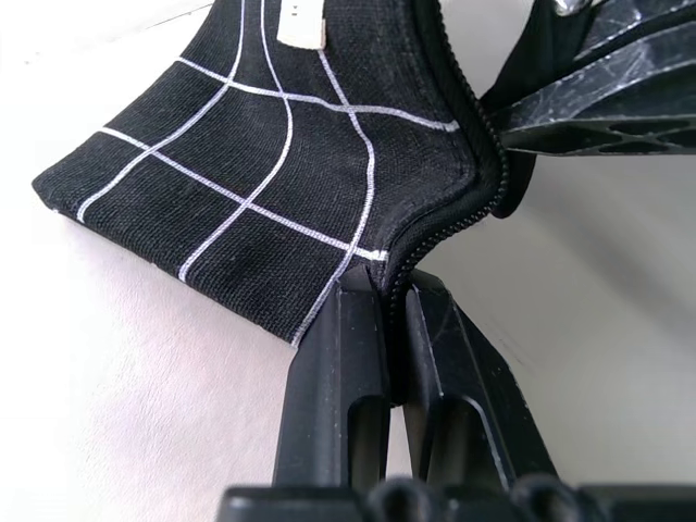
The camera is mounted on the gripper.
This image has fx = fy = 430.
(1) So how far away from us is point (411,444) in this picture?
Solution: ~0.072 m.
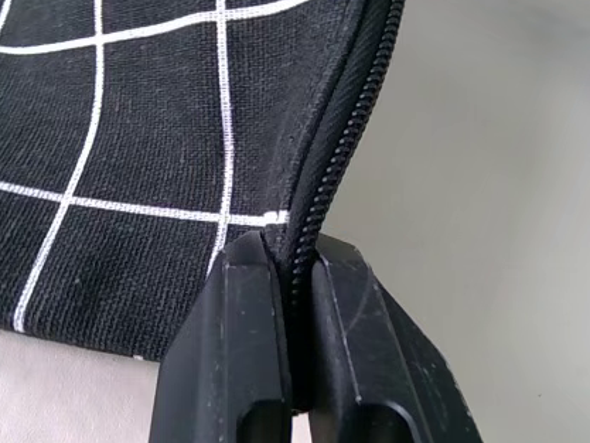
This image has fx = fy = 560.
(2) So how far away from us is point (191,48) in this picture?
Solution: ~0.135 m.
